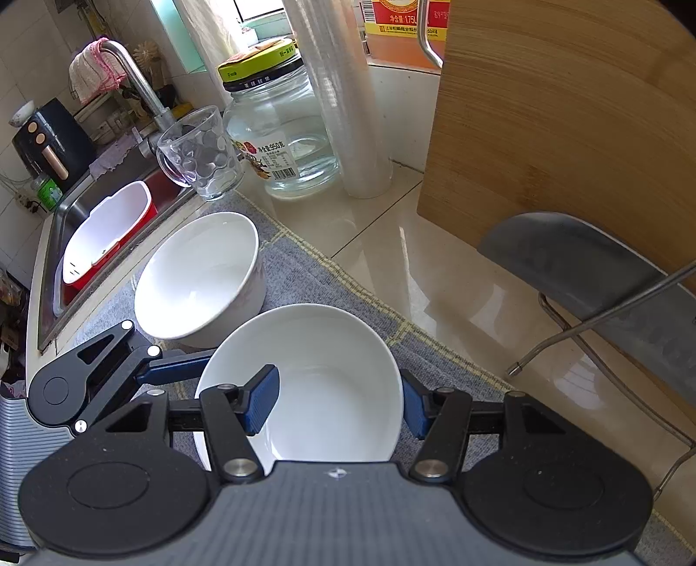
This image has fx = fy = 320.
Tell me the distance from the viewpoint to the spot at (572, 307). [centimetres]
roughly 12.5 cm

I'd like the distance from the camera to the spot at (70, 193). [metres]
roughly 0.679 m

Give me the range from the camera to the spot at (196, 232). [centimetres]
roughly 24.8 cm

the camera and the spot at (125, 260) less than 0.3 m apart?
no

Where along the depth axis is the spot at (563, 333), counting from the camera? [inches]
roughly 5.4 in

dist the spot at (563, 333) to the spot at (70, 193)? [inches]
roughly 43.4 in

